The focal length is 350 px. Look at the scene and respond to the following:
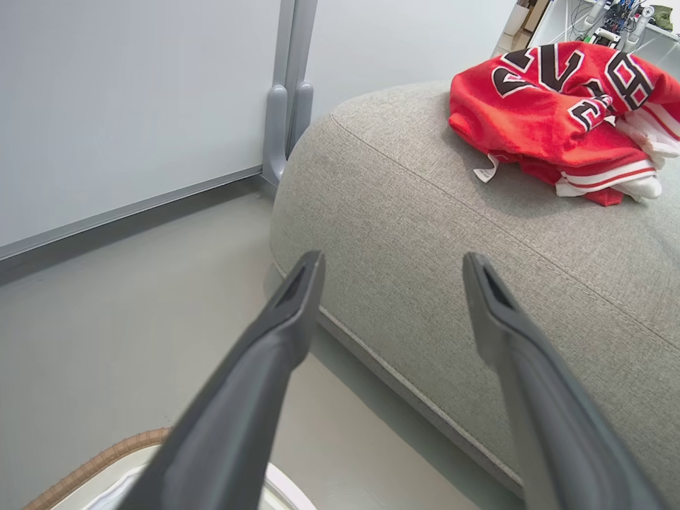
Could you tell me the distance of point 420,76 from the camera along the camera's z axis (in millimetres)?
932

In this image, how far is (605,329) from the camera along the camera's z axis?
9.69 inches

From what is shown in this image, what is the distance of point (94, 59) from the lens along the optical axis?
40.4cm

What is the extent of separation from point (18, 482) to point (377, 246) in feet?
1.39

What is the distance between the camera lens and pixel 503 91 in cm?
29.0

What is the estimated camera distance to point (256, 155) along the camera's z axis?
68.3 centimetres

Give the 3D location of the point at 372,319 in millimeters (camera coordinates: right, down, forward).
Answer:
(38, 71, 384)

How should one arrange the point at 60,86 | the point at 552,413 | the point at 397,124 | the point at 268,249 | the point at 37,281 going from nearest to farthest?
the point at 552,413 → the point at 397,124 → the point at 60,86 → the point at 37,281 → the point at 268,249

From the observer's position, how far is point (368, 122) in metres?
0.36

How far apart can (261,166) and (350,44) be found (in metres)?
0.30

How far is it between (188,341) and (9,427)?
193mm

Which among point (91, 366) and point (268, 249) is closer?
point (91, 366)

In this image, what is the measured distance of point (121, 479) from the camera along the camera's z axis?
0.918ft

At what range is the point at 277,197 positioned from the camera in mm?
443

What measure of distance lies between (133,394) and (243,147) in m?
0.42

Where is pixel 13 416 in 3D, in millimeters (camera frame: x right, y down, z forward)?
(-350, 174, 398)

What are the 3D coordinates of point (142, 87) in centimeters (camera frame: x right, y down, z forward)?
(-25.3, -21.6, 46.0)

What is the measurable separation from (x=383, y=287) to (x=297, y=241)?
0.13 m

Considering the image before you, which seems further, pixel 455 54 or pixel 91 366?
pixel 455 54

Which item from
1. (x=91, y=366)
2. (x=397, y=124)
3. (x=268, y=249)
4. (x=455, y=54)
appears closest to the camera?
(x=397, y=124)

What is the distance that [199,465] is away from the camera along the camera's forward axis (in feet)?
0.18

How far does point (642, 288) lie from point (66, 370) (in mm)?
611

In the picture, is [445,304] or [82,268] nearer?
[445,304]
